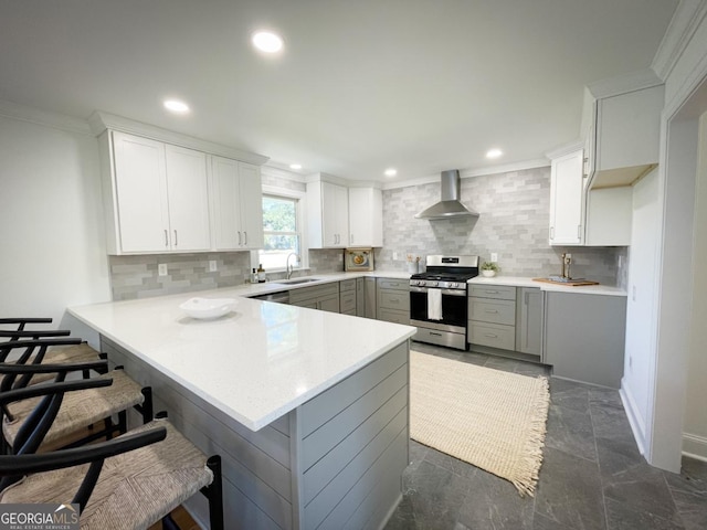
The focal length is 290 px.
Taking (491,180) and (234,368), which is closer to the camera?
(234,368)

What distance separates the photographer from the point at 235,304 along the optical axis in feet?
7.20

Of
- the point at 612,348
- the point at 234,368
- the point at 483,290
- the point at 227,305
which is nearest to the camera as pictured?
the point at 234,368

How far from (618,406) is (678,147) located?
2.01 metres

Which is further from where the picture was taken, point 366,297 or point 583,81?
point 366,297

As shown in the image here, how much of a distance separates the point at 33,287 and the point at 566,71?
3.96 meters

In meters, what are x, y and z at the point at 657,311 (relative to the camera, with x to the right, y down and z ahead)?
(1.76, 0.27, 1.68)

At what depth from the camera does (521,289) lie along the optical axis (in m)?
3.27

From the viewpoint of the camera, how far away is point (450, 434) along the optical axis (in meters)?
2.09

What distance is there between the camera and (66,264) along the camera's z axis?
2324 millimetres

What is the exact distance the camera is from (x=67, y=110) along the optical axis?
7.09 feet

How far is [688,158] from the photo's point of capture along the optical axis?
157 centimetres

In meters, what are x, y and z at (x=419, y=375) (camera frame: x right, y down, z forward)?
(0.67, 1.14, 2.98)

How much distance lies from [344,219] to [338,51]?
125 inches

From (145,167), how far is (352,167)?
2.34m

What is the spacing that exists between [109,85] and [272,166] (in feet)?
6.77

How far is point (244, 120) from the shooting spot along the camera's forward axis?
238 centimetres

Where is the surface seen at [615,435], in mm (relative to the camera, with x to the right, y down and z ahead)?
(1838, 1196, 2035)

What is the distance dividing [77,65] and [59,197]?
3.85 ft

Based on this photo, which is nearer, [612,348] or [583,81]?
[583,81]

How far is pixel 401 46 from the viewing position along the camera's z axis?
153cm

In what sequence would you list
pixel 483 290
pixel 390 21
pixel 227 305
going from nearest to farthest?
1. pixel 390 21
2. pixel 227 305
3. pixel 483 290

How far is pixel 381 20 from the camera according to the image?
1.35m
